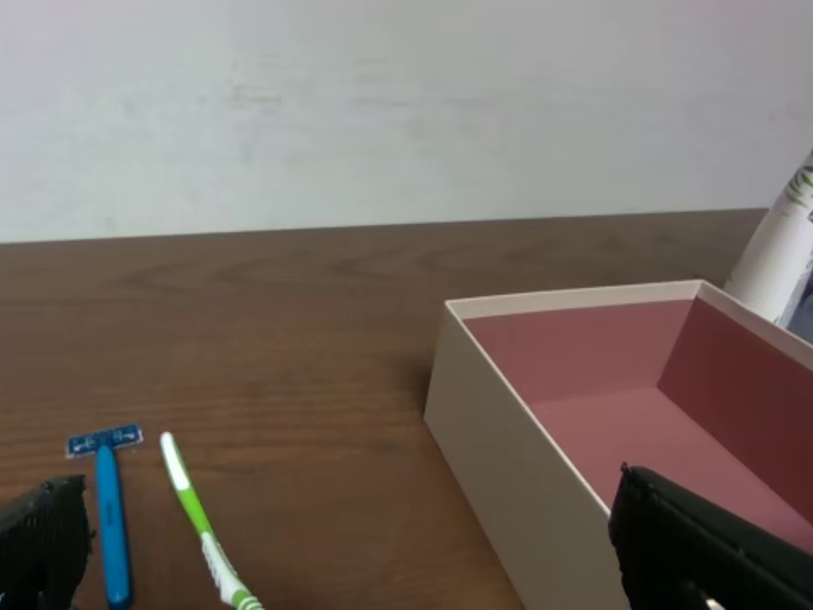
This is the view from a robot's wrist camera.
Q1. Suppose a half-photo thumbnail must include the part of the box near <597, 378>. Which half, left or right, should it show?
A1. right

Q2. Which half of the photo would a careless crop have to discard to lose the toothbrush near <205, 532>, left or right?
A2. left

